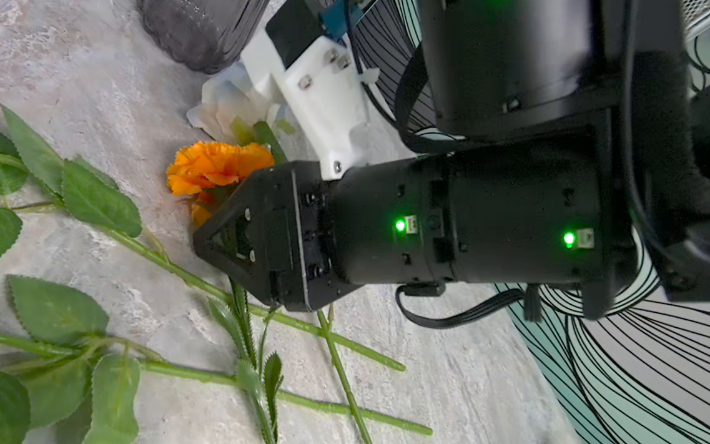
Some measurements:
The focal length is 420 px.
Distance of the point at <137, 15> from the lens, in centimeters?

Somewhere near 34 cm.

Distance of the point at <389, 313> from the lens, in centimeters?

Somewhere near 40 cm.

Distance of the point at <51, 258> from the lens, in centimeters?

Somewhere near 19 cm.

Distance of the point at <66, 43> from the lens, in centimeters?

Somewhere near 26 cm.

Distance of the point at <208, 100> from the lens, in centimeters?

Somewhere near 30 cm.

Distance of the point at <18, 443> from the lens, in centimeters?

Somewhere near 12 cm.

